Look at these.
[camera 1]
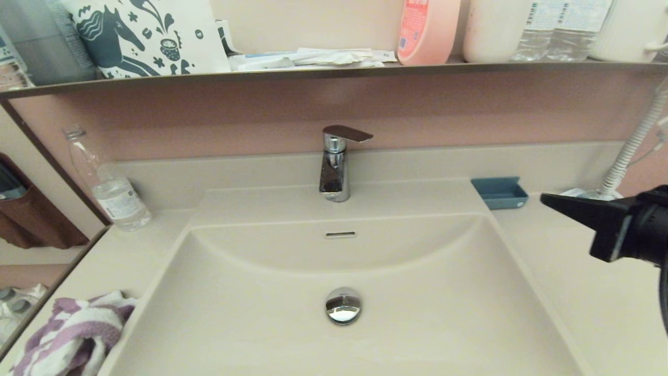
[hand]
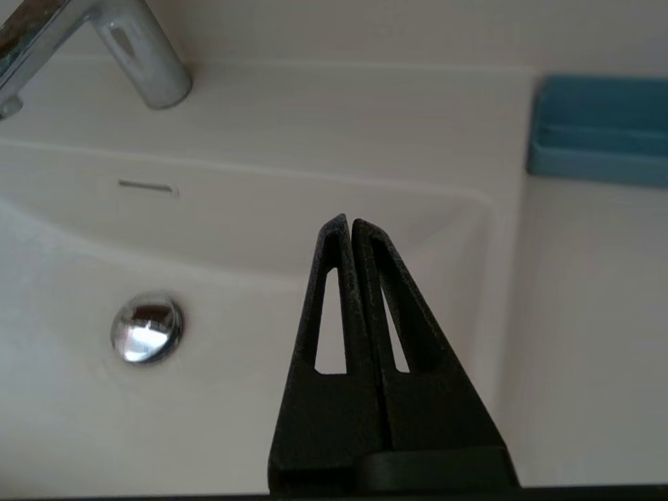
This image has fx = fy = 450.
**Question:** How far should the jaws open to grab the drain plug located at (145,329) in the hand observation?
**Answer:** Approx. 7.0 cm

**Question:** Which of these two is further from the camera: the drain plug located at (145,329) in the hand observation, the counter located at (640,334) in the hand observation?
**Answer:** The drain plug

